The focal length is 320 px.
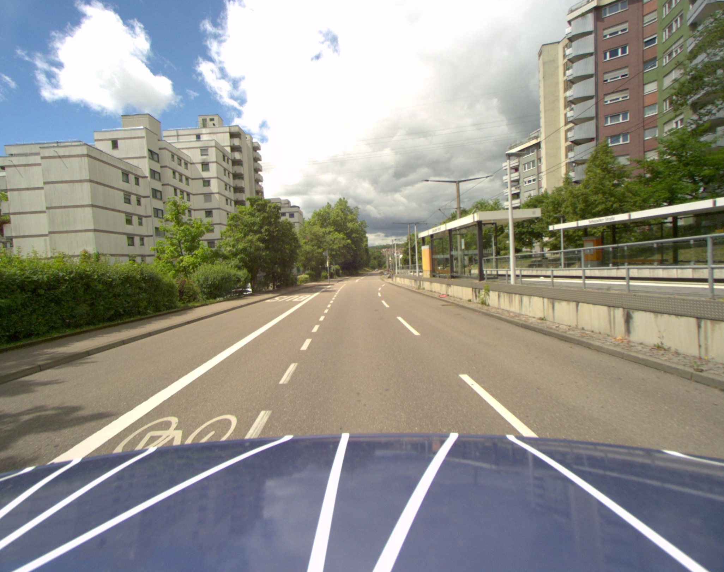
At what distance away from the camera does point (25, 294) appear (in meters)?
7.13

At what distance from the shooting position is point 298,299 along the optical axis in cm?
2033

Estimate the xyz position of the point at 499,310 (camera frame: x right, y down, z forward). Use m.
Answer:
(4.49, 0.78, 10.87)

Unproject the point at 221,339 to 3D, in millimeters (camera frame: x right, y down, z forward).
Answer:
(-3786, 1410, 8451)

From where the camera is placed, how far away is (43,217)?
117 ft

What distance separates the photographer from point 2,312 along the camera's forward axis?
259 inches

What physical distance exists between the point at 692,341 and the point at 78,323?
1321 centimetres

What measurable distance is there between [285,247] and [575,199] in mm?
30535

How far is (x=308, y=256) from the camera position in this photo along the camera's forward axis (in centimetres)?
4236

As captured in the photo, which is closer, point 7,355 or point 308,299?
point 7,355

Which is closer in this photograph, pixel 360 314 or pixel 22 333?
pixel 22 333

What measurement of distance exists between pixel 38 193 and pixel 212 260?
104 feet

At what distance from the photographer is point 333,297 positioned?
65.5 feet

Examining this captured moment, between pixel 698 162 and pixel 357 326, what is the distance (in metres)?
36.7

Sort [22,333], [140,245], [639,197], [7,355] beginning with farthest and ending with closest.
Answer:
[140,245] > [639,197] > [22,333] > [7,355]

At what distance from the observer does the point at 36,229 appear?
35.8 meters

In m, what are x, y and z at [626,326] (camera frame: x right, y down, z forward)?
(4.63, 0.70, 5.93)

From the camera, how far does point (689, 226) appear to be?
33.8m

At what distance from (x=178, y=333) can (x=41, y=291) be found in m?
3.33

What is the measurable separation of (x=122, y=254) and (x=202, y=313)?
113 feet

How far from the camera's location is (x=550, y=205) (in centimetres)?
3630

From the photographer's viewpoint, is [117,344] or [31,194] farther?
[31,194]

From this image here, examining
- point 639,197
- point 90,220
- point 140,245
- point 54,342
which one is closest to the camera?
point 54,342
